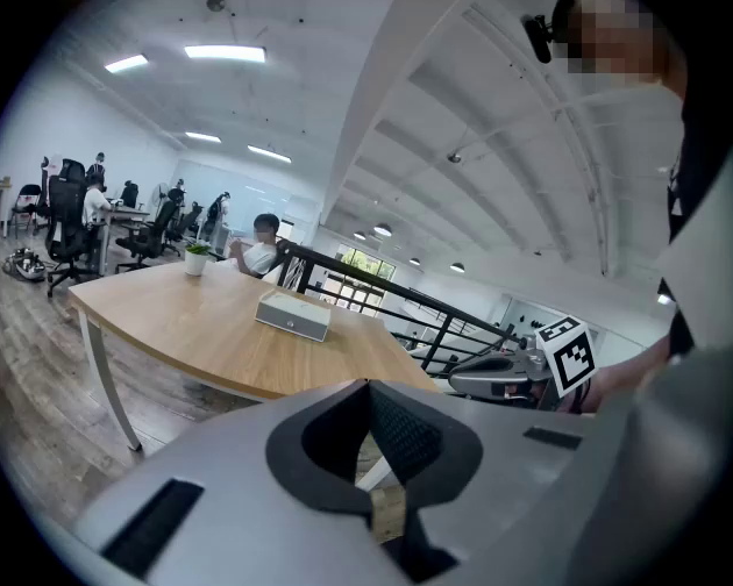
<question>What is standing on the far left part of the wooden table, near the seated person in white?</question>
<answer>A potted green plant</answer>
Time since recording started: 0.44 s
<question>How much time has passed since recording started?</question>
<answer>0.44 seconds have passed since recording started.</answer>
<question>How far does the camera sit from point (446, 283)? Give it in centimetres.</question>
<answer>Around 669.6 centimeters.</answer>
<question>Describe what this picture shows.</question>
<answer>A fisheye view over a gripper shows a wooden table with a few items on it in a bright, white-walled office where several people are sitting or standing.</answer>
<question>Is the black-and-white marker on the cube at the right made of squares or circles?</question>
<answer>Squares</answer>
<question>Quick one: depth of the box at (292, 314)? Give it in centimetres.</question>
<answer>Around 56.1 centimeters.</answer>
